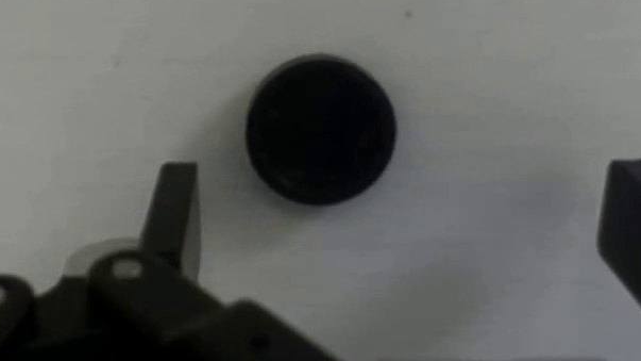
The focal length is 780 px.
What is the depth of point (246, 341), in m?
0.09
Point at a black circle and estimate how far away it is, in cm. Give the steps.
Pixel: (319, 121)
Opposite edges: (266, 78), (372, 184)
Span in pixels = sqrt((372 - 266)^2 + (184 - 78)^2) = 150 px
True span ≈ 3.2 cm
Depth = focal length * true span / span in pixels = 780 * 3.2 / 150 = 16.6 cm
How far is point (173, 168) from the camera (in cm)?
15.3
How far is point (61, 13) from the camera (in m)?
0.16
